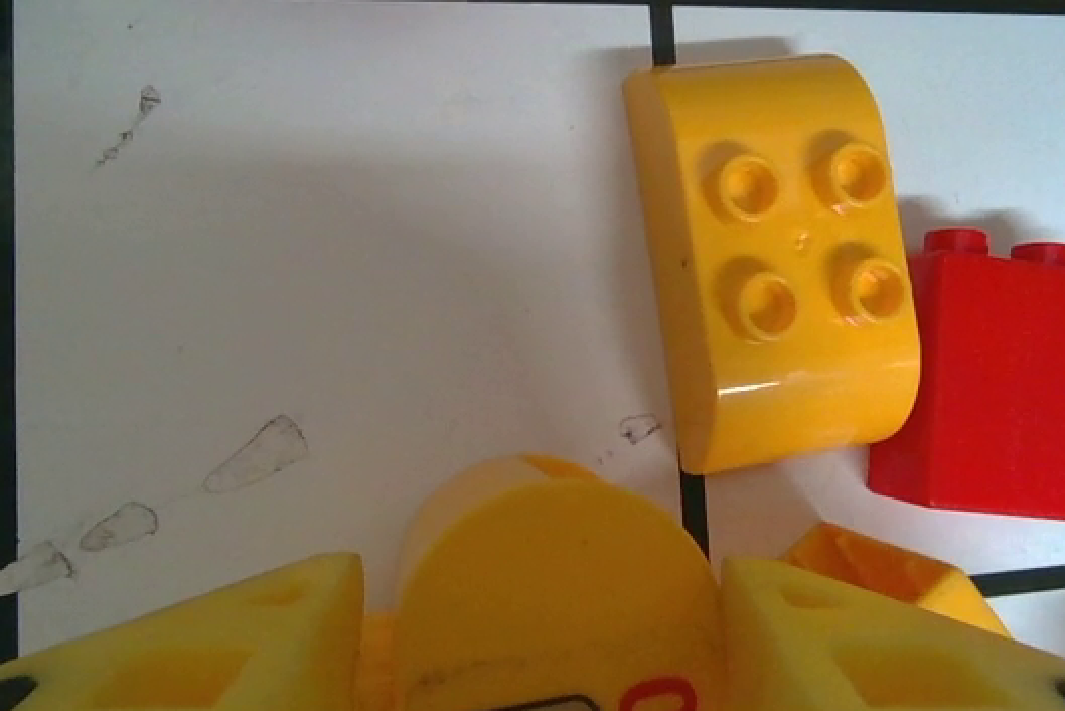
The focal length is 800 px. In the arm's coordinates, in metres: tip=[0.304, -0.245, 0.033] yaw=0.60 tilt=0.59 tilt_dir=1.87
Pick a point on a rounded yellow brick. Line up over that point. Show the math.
Rounded yellow brick: at (552, 625)
Where the gripper would land: (539, 597)
Offset right in the image: about 0.000 m
Offset up in the image: about -0.001 m
Image right, in the arm's axes = (cos(yaw), sin(yaw)) = (cos(0.60), sin(0.60)) = (0.825, 0.565)
Image up, in the arm's axes = (-sin(yaw), cos(yaw)) = (-0.565, 0.825)
Move = offset right * image right + offset up * image up = 0.000 * (0.825, 0.565) + (-0.001) * (-0.565, 0.825) = (0.001, -0.001) m
Target = tip + move = (0.304, -0.245) + (0.001, -0.001) = (0.305, -0.246) m
Distance to move = sqrt(0.001^2 + (-0.001)^2) = 0.001 m
Already lined up (within 0.02 m)? 0.001 < 0.02, so yes
